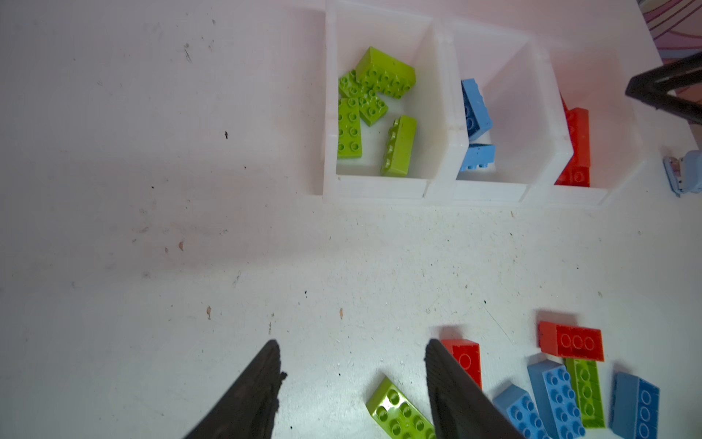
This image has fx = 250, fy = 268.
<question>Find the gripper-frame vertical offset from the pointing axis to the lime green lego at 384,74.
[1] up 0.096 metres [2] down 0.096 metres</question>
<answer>1</answer>
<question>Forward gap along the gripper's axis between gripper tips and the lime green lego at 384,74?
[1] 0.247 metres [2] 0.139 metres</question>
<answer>1</answer>
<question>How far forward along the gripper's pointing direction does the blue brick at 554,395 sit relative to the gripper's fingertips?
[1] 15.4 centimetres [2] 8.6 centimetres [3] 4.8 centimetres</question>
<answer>2</answer>
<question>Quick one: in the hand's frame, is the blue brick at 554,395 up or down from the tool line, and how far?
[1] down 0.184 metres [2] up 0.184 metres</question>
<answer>1</answer>
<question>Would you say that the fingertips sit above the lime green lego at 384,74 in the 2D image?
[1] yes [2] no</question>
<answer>2</answer>
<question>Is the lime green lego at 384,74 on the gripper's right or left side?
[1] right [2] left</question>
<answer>1</answer>
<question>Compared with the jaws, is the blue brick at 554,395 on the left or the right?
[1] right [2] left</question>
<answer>1</answer>
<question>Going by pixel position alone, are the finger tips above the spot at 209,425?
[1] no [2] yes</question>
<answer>2</answer>
